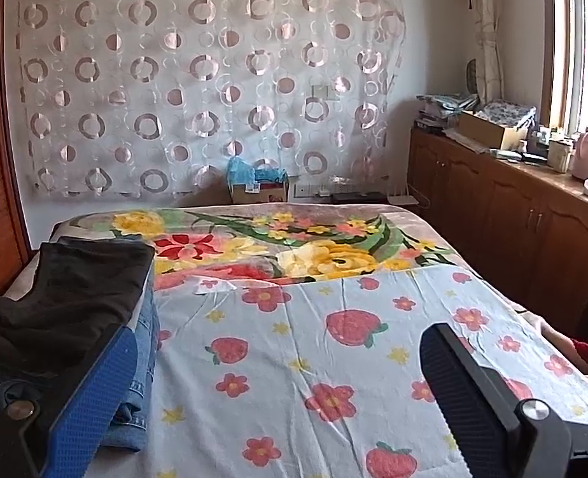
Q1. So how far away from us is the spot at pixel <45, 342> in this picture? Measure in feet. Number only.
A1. 0.8

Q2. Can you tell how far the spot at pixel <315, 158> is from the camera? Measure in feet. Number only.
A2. 7.1

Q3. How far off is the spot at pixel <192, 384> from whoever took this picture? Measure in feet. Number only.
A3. 1.3

